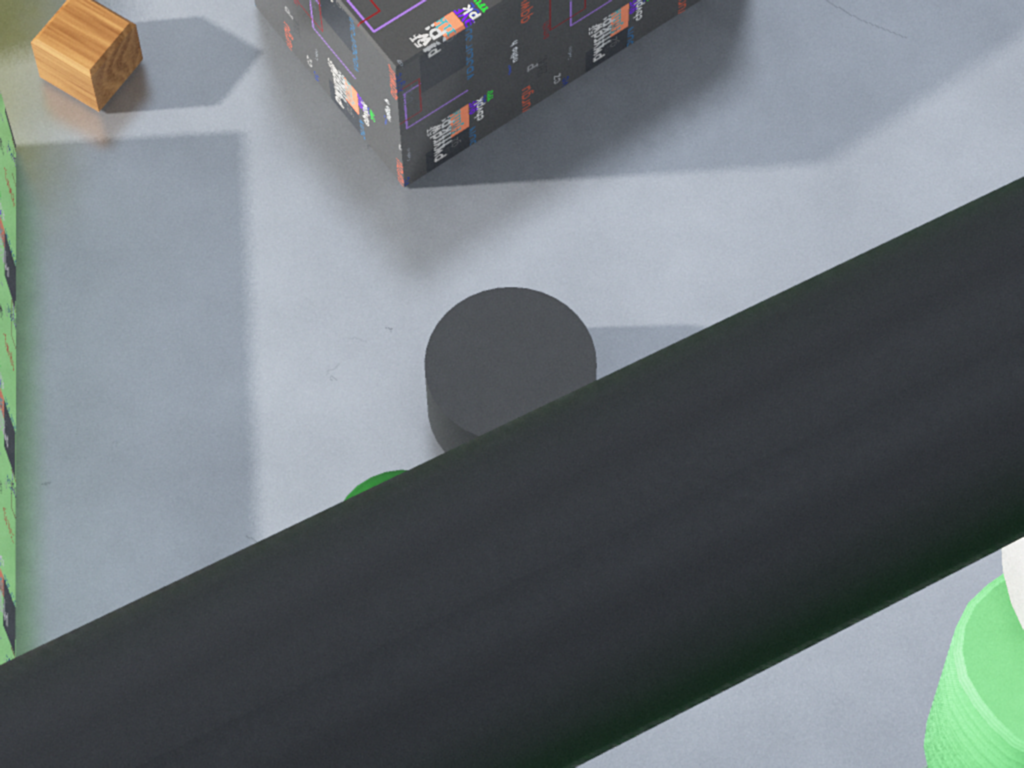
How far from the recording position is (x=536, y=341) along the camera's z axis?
90.4 cm

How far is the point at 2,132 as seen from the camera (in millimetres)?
933

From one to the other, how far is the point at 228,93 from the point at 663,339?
0.15m

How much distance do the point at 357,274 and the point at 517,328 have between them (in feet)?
0.20

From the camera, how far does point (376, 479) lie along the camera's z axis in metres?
0.88

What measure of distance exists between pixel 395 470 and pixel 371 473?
0.103ft

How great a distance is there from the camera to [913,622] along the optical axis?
0.90 metres

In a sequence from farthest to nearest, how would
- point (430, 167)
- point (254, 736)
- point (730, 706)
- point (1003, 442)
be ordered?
1. point (430, 167)
2. point (730, 706)
3. point (1003, 442)
4. point (254, 736)

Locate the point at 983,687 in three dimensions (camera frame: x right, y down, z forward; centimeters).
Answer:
(8.3, 5.4, 58.2)

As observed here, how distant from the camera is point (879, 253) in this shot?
17.25 inches

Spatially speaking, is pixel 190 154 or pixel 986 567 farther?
pixel 190 154

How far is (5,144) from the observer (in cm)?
93.8

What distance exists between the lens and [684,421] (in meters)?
0.41

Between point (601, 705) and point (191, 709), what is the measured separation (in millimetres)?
52

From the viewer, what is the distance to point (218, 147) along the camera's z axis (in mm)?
962

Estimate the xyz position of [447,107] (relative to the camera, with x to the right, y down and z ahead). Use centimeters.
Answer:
(-1.8, -7.8, 93.3)

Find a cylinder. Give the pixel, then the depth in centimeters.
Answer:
(502,361), 90.1 centimeters

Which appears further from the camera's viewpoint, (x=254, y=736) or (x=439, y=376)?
(x=439, y=376)
